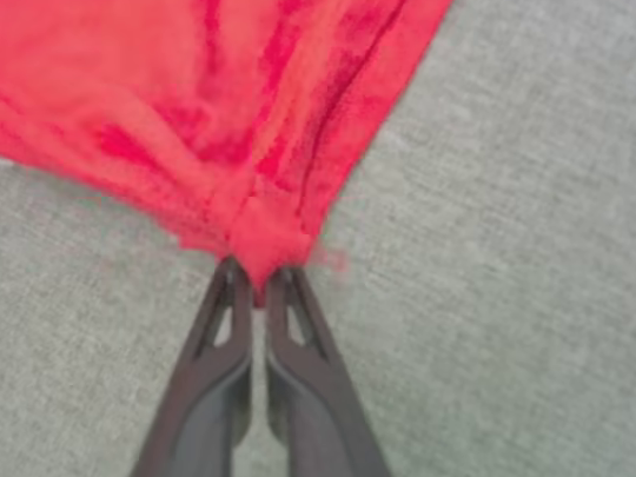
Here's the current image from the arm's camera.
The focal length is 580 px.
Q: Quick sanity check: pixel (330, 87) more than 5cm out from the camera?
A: Yes.
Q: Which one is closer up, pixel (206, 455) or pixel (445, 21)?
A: Pixel (206, 455).
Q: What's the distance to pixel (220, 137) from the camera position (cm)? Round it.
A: 13cm.
